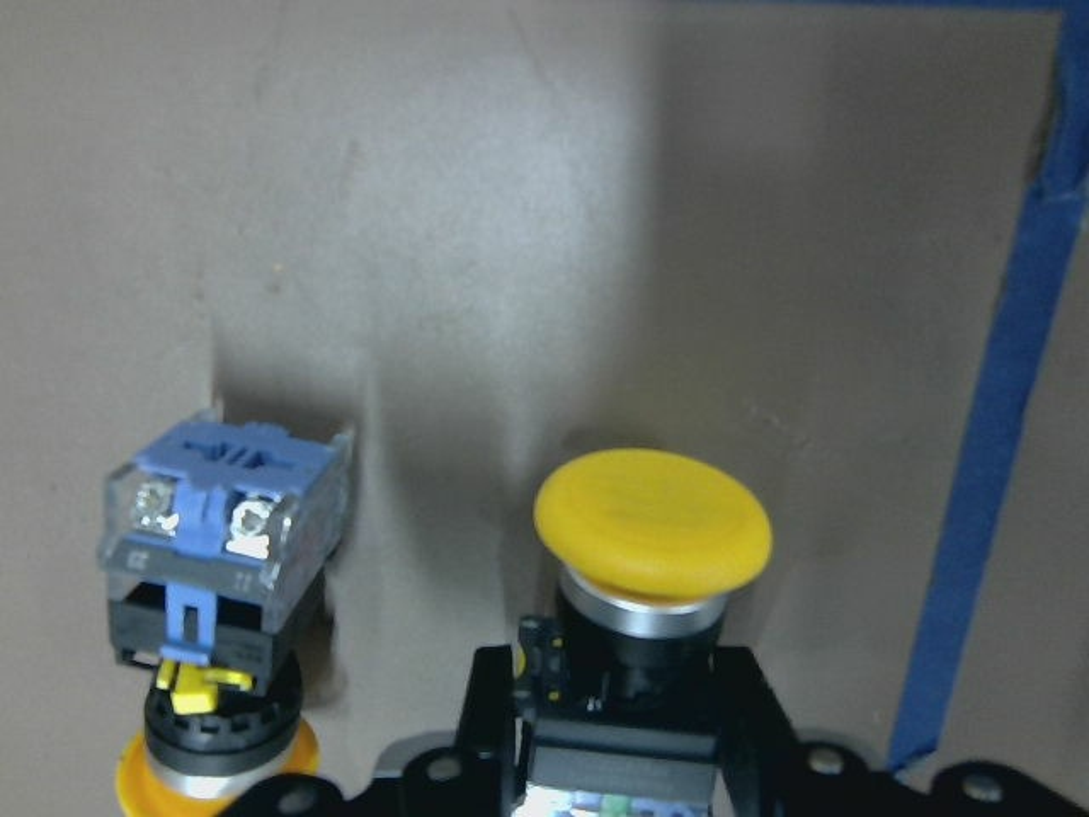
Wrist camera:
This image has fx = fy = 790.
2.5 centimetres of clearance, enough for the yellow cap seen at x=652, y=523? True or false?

false

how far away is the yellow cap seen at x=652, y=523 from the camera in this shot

12.6 centimetres

